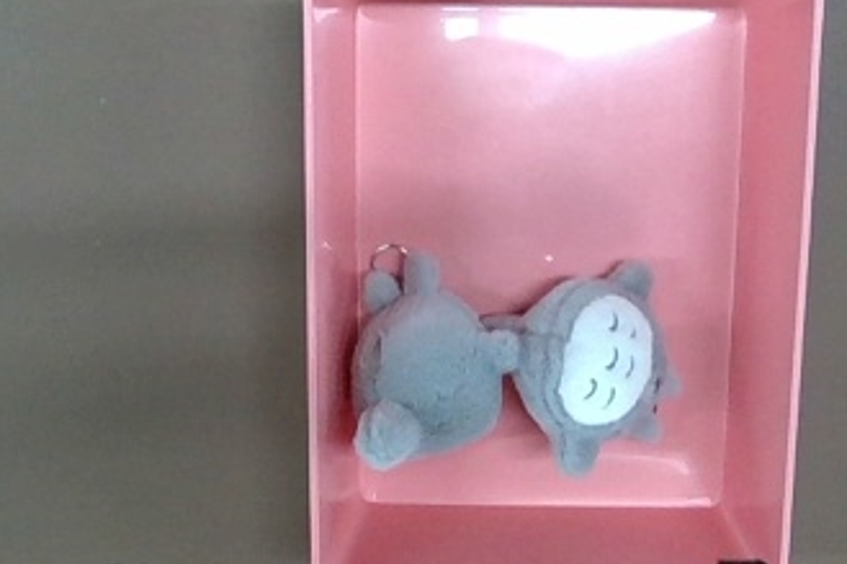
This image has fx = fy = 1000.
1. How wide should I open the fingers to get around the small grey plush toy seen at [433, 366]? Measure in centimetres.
Approximately 8.3 centimetres.
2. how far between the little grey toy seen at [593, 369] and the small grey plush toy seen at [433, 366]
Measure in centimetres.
I get 8.2 centimetres.
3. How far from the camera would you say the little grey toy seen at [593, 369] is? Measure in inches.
Somewhere near 20.2 inches.
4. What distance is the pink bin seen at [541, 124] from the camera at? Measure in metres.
0.562 metres or so.
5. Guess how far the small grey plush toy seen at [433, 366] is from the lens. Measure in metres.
Depth: 0.516 metres.
